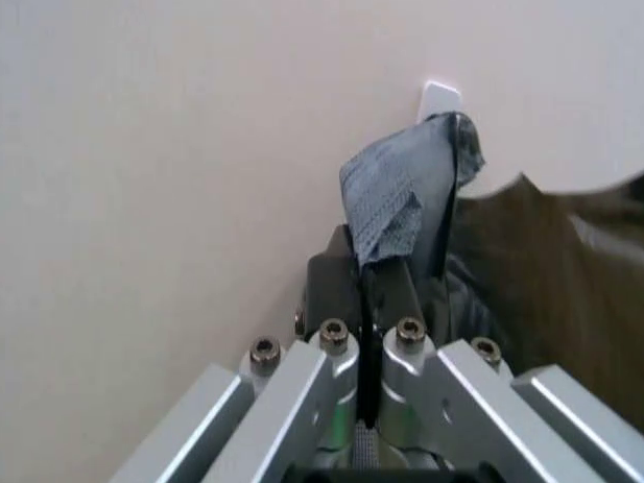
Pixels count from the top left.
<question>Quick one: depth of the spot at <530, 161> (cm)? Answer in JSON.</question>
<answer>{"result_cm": 44.4}</answer>
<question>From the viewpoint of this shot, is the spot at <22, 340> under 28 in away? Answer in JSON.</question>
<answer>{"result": true}</answer>
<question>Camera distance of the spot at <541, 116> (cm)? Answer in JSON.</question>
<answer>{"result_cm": 43.6}</answer>
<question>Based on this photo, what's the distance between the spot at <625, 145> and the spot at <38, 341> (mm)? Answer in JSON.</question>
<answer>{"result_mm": 753}</answer>
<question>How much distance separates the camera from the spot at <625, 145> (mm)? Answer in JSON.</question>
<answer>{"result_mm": 476}</answer>
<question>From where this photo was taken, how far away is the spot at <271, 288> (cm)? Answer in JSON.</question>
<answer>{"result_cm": 38.9}</answer>
